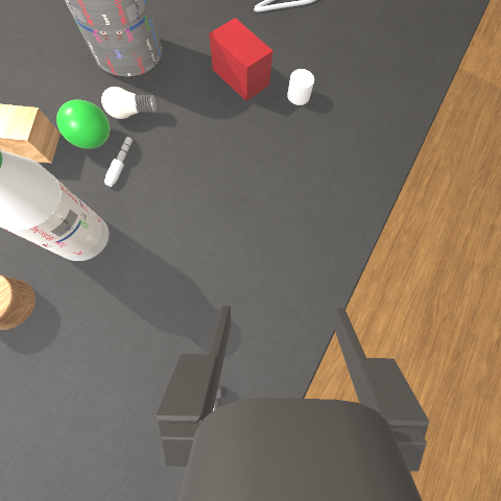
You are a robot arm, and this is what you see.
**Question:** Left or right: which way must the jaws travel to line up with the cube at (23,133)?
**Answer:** left

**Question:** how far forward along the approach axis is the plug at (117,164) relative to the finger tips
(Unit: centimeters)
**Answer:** approx. 15.2 centimeters

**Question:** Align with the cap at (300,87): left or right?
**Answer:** right

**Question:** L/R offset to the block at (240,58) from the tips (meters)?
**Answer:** left by 0.037 meters

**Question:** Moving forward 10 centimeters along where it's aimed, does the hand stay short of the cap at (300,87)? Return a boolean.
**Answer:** true

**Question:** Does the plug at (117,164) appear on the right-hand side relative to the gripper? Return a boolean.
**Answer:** false

